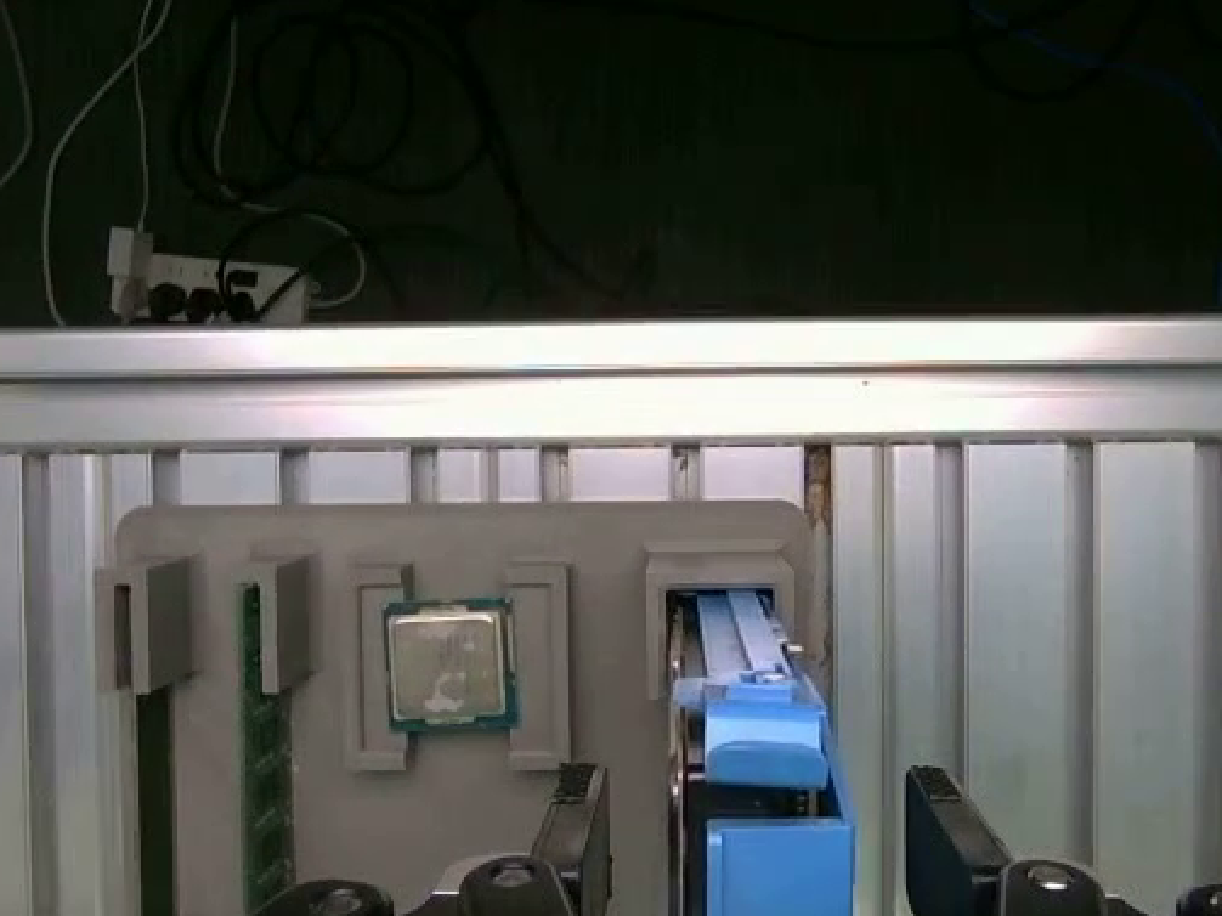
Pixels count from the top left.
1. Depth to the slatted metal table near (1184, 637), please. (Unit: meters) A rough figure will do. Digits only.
0.29
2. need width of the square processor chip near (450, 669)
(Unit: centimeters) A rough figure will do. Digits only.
4
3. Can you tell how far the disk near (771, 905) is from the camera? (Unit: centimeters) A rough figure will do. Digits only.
13
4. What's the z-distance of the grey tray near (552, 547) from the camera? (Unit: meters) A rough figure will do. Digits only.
0.28
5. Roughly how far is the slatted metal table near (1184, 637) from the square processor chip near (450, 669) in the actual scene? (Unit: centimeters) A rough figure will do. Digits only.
22
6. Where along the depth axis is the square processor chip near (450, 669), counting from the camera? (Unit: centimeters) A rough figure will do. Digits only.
27
